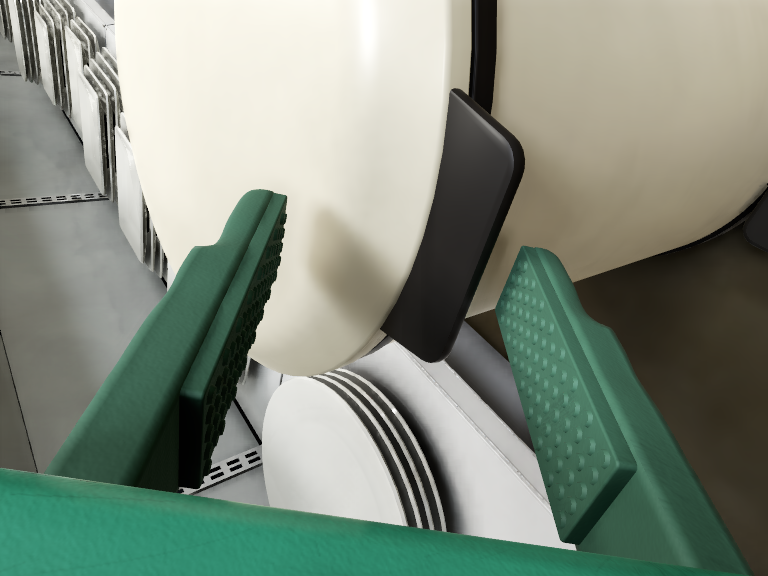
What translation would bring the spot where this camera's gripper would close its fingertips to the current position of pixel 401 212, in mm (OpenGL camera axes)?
(1, 8, 5)

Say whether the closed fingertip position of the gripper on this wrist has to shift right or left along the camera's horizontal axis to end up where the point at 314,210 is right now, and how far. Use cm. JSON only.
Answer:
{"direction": "left", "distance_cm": 2.4}

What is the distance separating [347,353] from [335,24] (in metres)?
0.104

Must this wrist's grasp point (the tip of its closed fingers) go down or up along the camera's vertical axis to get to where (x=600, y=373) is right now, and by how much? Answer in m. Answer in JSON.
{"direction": "down", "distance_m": 0.029}

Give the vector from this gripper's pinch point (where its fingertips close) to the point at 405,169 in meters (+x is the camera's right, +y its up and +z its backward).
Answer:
(0.002, 0.018, 0.010)

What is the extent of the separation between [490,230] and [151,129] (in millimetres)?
151

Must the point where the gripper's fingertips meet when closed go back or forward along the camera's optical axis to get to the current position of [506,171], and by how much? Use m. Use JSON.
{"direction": "back", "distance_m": 0.027}

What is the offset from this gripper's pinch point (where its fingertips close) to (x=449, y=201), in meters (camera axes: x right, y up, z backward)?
(0.013, 0.010, 0.012)

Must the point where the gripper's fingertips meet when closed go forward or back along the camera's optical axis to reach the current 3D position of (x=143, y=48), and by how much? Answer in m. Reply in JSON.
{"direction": "forward", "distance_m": 0.049}

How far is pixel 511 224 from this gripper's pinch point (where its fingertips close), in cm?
5.0

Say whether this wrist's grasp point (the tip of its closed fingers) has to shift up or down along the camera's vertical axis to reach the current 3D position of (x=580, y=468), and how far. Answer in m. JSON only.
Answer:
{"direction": "down", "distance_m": 0.043}

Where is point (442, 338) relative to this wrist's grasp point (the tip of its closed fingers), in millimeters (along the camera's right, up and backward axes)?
(13, -27, -1)

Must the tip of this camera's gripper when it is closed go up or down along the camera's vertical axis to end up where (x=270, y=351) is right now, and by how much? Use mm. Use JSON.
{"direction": "down", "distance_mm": 38}

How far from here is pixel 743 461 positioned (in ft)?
1.386

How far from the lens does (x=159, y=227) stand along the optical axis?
0.249 meters

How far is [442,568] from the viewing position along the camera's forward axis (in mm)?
45

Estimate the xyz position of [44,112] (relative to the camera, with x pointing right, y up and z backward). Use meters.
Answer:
(-1.095, 0.566, -1.675)

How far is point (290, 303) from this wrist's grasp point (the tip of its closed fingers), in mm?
49

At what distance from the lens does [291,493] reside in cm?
69.4

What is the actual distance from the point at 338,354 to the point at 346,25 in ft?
0.346
